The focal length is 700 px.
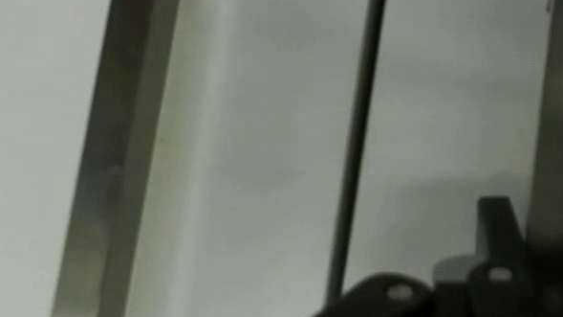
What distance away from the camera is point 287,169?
210 mm

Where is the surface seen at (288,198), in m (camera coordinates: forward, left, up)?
(0.209, -0.002, -0.012)

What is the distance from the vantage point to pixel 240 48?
0.716 feet

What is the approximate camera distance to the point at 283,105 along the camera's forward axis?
0.21m

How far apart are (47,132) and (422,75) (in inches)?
4.55

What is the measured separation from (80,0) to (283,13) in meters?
0.06

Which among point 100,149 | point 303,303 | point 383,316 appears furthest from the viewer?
point 303,303

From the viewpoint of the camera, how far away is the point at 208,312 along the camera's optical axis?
21.0 centimetres

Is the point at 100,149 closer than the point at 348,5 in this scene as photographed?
Yes

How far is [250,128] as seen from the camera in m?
0.21

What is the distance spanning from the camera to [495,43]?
0.630ft

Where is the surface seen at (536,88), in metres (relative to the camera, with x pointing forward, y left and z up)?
(0.187, -0.071, 0.020)

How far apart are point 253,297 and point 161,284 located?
0.091ft

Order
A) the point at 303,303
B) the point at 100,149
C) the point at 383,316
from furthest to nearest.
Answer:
the point at 303,303 > the point at 100,149 > the point at 383,316

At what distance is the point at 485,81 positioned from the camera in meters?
0.19

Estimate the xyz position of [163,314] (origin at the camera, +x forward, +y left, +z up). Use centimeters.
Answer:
(21.3, 3.3, -4.5)

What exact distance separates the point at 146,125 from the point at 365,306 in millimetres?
93

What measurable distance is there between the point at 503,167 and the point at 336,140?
5.0cm

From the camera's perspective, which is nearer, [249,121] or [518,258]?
[518,258]

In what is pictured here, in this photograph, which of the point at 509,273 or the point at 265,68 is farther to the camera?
the point at 265,68

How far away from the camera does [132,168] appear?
0.18 meters

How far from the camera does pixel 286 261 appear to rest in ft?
0.68

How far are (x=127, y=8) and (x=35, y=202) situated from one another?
7.4 cm
